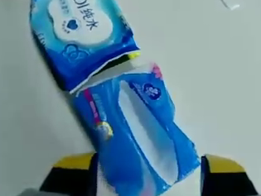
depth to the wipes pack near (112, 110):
0.160 m
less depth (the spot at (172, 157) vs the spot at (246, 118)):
The spot at (172, 157)
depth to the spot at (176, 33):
0.257 m
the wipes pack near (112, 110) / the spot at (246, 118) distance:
0.224 m
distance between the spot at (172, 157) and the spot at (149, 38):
0.172 m
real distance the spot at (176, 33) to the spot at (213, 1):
0.146 m
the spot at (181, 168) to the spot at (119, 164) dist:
0.060 m
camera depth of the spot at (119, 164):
0.155 m
